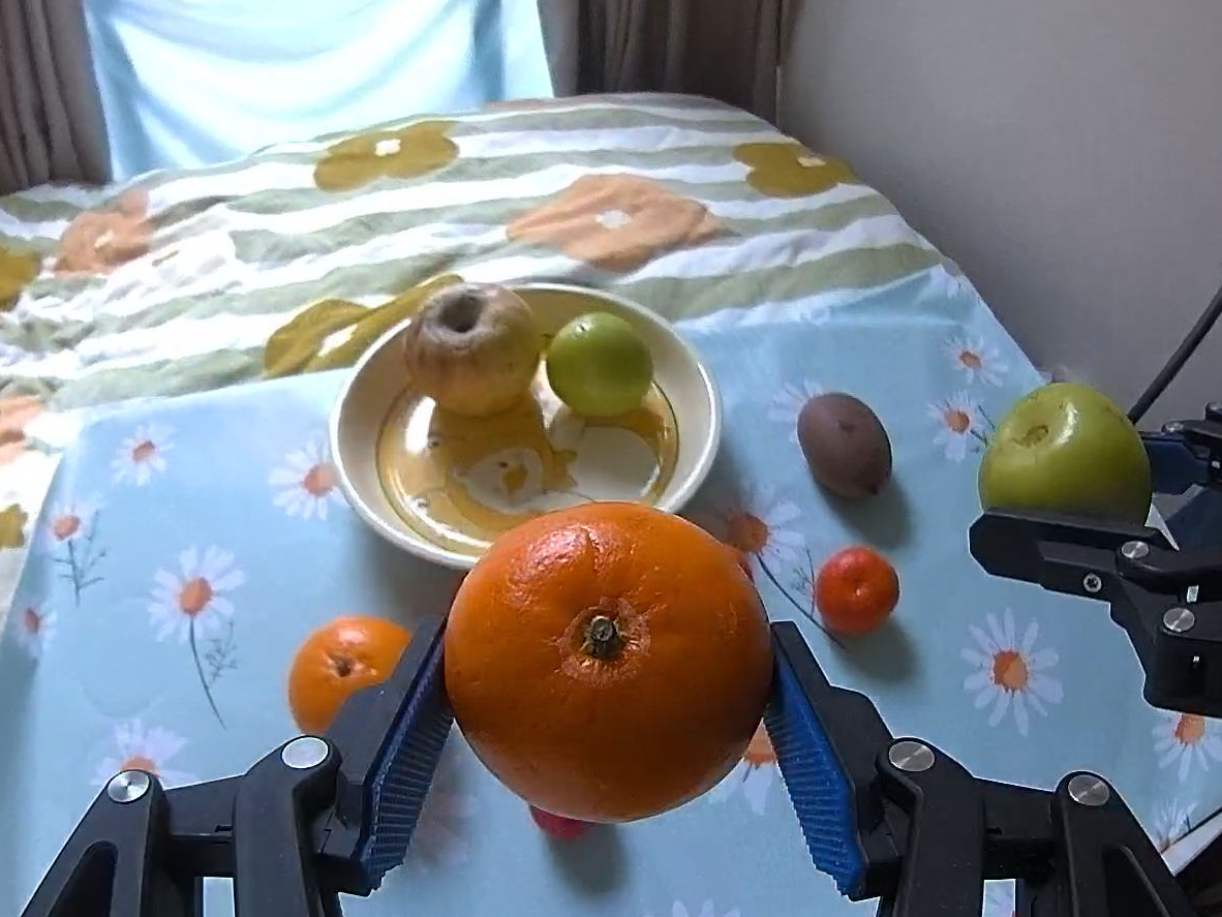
How wide does the green apple at (601,365) measure? No need to be exact. Answer: About 5 centimetres.
